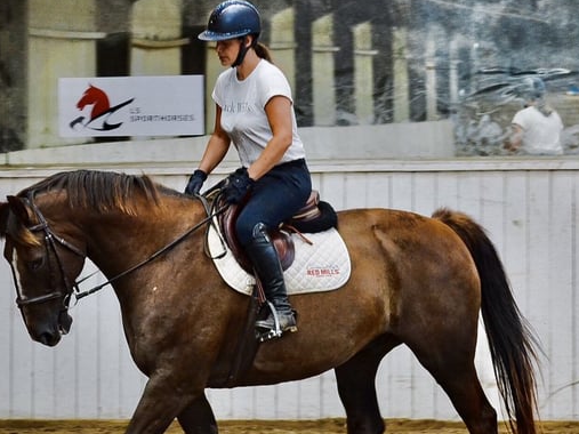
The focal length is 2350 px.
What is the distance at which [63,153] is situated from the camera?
54.7 feet

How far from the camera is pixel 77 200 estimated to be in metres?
9.66

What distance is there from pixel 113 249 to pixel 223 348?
0.63 m

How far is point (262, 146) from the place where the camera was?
10.1m

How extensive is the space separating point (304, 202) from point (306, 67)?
6322 millimetres

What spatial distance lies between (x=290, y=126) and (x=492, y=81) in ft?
21.3

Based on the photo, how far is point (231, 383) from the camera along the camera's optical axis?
32.9 feet

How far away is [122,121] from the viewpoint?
16.6 meters

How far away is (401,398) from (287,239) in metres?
6.15

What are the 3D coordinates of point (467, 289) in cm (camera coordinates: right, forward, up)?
(81, 1068, -33)

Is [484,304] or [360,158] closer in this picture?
[484,304]

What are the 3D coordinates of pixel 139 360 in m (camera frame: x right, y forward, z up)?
(-0.62, 9.69, -0.59)

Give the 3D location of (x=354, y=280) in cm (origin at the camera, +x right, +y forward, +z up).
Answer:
(28, 1026, -28)

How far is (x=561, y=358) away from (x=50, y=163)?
152 inches

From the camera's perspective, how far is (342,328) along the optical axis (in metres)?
10.2

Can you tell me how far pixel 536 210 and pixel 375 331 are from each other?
575 cm

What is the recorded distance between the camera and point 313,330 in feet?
33.0

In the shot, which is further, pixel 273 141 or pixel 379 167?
pixel 379 167

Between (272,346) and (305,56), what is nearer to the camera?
(272,346)

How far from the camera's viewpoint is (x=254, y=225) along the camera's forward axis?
9.62 meters

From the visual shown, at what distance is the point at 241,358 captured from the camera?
32.6 ft
